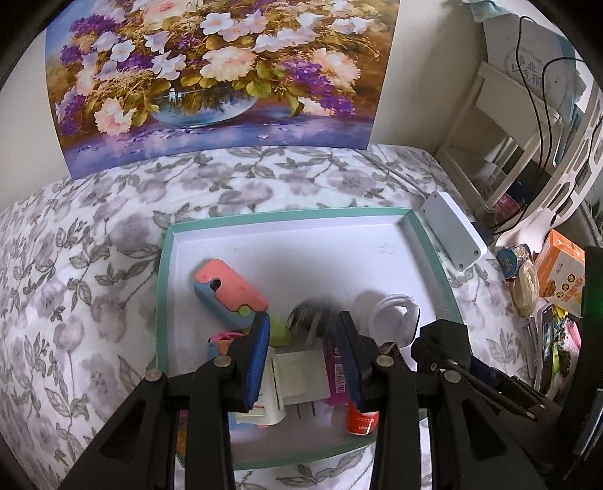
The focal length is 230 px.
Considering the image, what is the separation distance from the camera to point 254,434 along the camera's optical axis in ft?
0.51

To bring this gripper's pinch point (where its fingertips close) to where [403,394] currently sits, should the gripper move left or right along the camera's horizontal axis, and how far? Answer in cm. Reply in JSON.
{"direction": "right", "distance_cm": 3.2}

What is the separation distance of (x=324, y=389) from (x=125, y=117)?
0.45 metres

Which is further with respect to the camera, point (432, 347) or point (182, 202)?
point (182, 202)

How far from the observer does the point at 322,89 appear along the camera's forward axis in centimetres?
28.4

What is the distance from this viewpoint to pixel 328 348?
0.611ft

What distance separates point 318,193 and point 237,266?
140mm

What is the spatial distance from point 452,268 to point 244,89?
0.40 m

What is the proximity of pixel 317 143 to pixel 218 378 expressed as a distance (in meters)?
0.38

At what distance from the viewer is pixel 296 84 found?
273 mm

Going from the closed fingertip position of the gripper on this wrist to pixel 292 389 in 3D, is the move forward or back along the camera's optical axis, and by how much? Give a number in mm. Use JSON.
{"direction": "forward", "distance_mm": 25}

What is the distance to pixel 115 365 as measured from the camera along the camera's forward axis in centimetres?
15.9

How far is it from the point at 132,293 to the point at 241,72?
323 mm

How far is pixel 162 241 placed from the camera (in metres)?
0.24

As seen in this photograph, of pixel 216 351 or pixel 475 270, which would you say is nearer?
pixel 216 351

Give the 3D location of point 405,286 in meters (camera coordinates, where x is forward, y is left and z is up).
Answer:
(0.247, -0.121, -0.032)

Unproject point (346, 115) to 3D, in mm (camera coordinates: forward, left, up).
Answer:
(325, -75, 237)

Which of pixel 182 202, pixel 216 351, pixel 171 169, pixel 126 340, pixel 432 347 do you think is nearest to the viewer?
pixel 432 347

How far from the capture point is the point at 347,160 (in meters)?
0.36

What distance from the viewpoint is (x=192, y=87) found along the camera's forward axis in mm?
242

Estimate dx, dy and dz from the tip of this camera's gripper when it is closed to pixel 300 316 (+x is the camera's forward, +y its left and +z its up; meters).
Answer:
(0.075, 0.000, -0.017)

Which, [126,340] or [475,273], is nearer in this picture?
[126,340]

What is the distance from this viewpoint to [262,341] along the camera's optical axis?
0.10 m

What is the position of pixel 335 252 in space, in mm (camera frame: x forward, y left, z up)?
(257, -39, 7)

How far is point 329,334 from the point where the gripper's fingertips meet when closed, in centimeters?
7.6

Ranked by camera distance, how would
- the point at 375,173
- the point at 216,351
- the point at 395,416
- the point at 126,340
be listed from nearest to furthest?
the point at 395,416, the point at 216,351, the point at 126,340, the point at 375,173

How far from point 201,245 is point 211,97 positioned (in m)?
0.23
